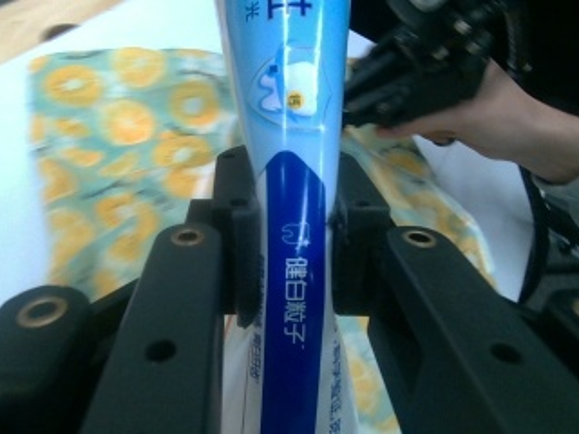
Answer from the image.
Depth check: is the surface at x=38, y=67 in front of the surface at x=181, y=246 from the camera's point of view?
no
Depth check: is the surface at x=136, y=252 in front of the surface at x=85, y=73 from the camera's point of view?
yes
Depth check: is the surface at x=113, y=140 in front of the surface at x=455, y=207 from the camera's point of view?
yes
